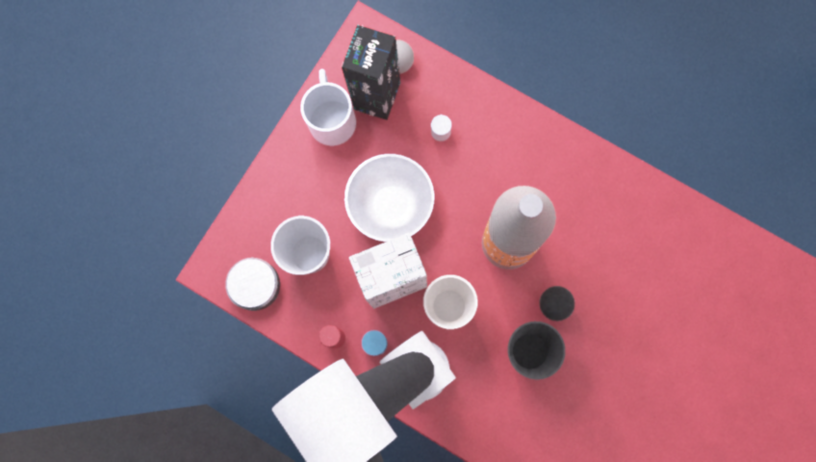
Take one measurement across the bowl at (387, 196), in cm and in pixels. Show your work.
Physical size ≈ 14.4 cm
Edge pixels: (346, 207), (431, 186)
Size in pixels = √((431 − 346)² + (207 − 186)²) = 88 px
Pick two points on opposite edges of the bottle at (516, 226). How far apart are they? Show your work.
Physical size ≈ 8.3 cm
Edge pixels: (494, 207), (539, 247)
Size in pixels = √((539 − 494)² + (247 − 207)²) = 60 px
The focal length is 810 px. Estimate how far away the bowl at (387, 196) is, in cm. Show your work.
Distance from the camera = focal length × physical size ÷ size in pixels = 810 × 14.4 ÷ 88 = 132.5 cm
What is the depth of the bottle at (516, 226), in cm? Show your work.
Distance from the camera = focal length × physical size ÷ size in pixels = 810 × 8.3 ÷ 60 = 112.1 cm
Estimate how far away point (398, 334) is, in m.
1.329
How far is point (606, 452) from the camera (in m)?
1.288
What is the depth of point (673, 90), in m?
2.204
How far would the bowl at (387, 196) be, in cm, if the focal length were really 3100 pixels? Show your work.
Distance from the camera = focal length × physical size ÷ size in pixels = 3100 × 14.4 ÷ 88 = 507.3 cm
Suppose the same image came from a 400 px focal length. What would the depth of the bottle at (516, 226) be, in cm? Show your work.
Distance from the camera = focal length × physical size ÷ size in pixels = 400 × 8.3 ÷ 60 = 55.3 cm
